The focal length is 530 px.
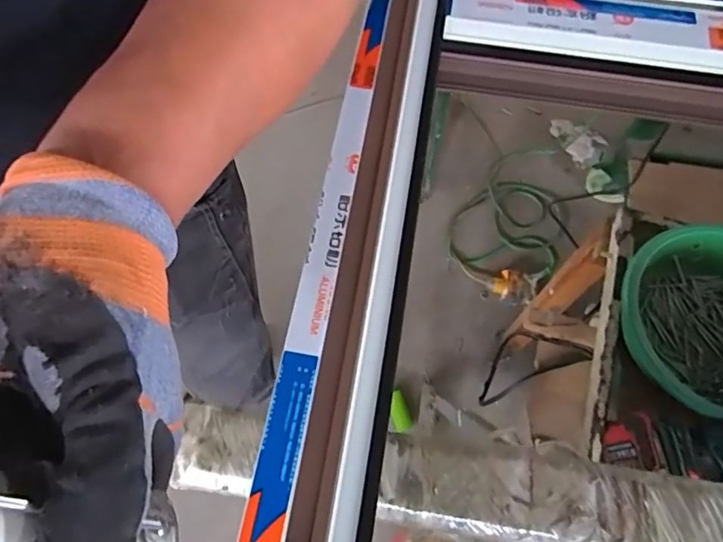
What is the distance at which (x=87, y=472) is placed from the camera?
141mm

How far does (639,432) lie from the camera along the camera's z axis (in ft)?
1.790

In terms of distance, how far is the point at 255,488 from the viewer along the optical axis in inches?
12.25

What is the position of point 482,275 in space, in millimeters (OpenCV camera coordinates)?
(305, 14, 1368)

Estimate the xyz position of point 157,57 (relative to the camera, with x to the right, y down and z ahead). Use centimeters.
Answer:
(-8.8, -9.1, 23.0)

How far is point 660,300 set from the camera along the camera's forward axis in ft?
2.250

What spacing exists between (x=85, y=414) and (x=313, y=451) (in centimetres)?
14.0

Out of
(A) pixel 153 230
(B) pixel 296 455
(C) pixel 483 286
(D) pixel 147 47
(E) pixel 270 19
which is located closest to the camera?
(A) pixel 153 230

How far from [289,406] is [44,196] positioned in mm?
198

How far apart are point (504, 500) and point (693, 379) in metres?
0.398

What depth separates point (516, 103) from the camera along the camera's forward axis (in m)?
1.654

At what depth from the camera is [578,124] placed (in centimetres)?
154.3

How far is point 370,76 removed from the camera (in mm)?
446

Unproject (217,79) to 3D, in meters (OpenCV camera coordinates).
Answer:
(-0.064, -0.084, 0.238)

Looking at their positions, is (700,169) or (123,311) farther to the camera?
(700,169)

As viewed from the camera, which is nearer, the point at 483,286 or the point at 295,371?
the point at 295,371

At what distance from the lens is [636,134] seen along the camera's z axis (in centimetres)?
128.0

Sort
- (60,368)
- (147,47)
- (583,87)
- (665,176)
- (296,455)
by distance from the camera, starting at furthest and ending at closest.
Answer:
(665,176) → (583,87) → (296,455) → (147,47) → (60,368)

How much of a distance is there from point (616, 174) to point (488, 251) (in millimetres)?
352

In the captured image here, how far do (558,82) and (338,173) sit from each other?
253mm

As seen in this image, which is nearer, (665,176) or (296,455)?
(296,455)

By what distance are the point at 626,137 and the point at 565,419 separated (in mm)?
713

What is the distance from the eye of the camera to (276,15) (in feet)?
0.865
